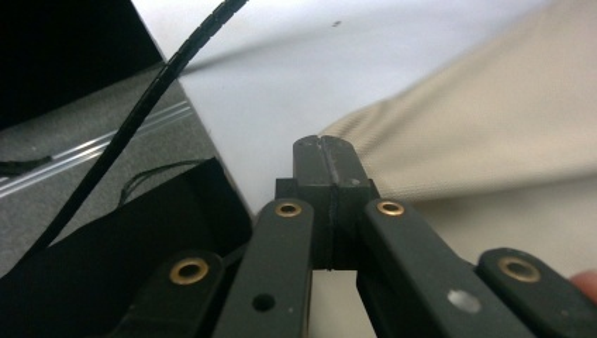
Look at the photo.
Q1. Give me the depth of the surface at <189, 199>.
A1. Approx. 273 mm

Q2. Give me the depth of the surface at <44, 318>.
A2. Approx. 212 mm

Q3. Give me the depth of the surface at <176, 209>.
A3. Approx. 268 mm

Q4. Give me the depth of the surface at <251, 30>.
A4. Approx. 251 mm

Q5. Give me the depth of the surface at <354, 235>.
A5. Approx. 85 mm

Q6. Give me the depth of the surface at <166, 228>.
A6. Approx. 255 mm

